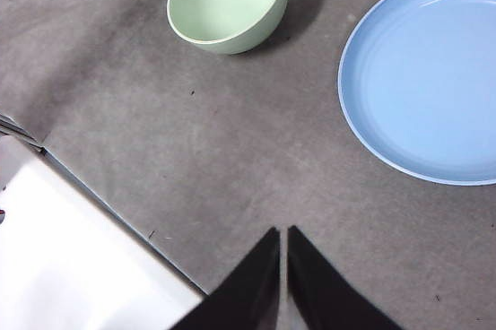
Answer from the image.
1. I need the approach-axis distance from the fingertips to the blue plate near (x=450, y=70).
24.9 cm
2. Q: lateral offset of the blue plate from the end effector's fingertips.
right by 14.7 cm
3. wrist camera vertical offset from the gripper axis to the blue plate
up by 0.3 cm
